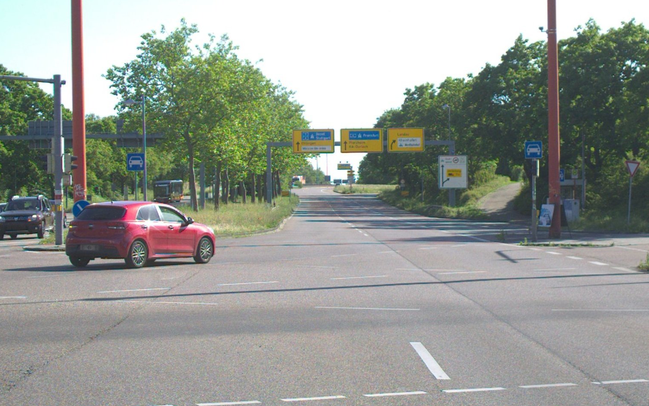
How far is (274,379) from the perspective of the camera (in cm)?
1258

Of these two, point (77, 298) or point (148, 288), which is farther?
point (148, 288)

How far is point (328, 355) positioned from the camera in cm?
1437

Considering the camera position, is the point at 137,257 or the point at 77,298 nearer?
the point at 77,298

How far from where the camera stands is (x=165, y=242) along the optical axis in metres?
32.0

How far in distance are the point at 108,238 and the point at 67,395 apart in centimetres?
1950

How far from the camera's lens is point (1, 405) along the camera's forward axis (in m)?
11.0

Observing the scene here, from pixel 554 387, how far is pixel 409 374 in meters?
1.40

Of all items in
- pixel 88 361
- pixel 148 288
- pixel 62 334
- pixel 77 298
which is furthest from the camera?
pixel 148 288

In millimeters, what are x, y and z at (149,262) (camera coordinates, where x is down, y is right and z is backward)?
(1353, -3990, -33379)

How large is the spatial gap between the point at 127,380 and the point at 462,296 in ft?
35.3

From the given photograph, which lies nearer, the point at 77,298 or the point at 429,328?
the point at 429,328

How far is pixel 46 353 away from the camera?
47.1ft

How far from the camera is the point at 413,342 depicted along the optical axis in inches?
619

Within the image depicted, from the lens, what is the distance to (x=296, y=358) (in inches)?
558

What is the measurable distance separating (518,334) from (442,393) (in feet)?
16.9

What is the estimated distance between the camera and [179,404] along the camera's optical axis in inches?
437

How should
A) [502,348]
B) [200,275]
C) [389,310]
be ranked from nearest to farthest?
[502,348] < [389,310] < [200,275]

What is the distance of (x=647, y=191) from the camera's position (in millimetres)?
77950

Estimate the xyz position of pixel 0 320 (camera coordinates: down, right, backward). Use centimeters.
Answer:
(145, -403, -1819)

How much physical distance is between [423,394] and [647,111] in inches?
2537

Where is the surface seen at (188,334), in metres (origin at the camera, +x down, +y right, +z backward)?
(1.46, -1.53, -16.45)

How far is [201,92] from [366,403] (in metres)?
69.5
